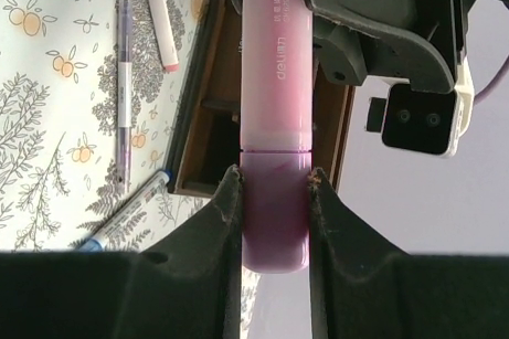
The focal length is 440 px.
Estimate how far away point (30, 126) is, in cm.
25.5
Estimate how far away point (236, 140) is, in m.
0.415
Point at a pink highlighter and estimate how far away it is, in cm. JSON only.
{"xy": [276, 53], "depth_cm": 13.8}
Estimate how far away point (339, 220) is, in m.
0.096
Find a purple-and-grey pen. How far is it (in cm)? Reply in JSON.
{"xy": [124, 11], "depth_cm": 31.0}
